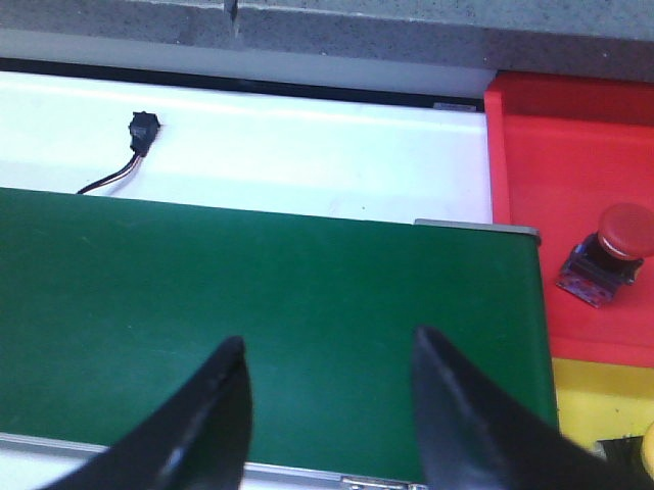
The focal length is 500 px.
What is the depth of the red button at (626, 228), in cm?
32.7
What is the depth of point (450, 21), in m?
0.39
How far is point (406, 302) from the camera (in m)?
0.29
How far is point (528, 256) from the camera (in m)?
0.31
